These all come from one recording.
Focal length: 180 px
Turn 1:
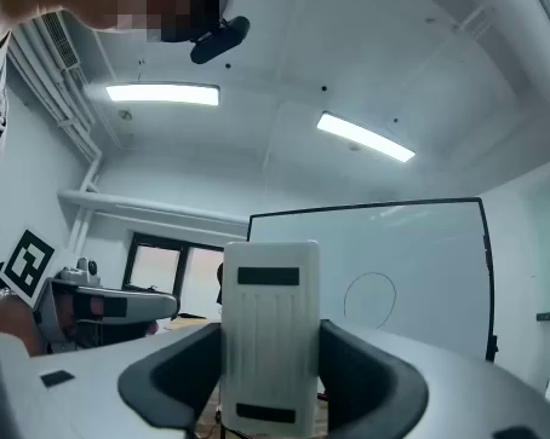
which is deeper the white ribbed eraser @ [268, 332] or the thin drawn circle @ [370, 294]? thin drawn circle
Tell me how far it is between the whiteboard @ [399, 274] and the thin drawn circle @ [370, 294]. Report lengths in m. 0.15
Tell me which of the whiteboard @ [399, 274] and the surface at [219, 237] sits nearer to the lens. whiteboard @ [399, 274]
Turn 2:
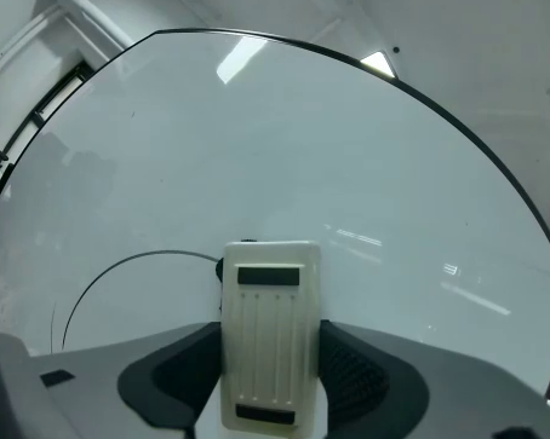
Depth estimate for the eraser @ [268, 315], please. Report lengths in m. 0.08
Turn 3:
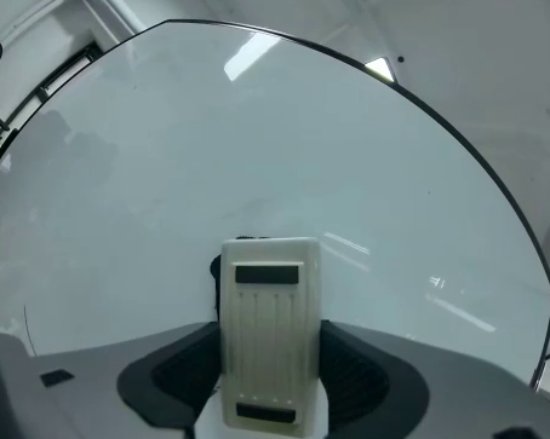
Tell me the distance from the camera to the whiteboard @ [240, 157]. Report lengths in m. 0.15
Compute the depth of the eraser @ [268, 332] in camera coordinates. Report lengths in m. 0.08
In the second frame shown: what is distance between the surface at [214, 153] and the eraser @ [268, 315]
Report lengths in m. 0.15
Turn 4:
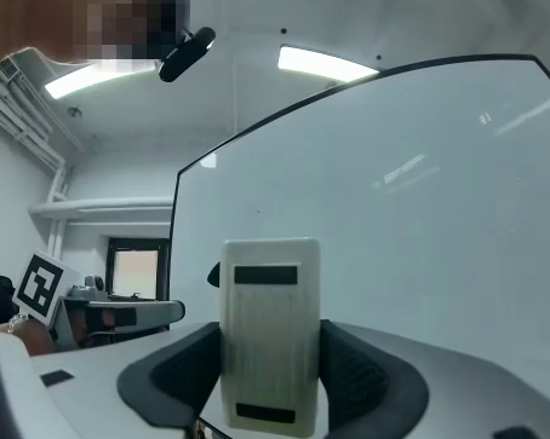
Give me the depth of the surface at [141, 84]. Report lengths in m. 1.54
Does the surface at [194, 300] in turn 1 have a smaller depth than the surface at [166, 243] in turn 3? No.
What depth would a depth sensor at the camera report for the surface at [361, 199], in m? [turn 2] 0.15
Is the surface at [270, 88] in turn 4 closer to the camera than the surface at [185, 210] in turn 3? No.
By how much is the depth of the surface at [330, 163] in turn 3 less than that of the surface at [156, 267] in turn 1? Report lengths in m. 2.22
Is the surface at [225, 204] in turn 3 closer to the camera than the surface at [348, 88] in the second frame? Yes.
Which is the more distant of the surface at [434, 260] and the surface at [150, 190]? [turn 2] surface at [150, 190]
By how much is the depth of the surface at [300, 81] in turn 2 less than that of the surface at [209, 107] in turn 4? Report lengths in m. 1.81
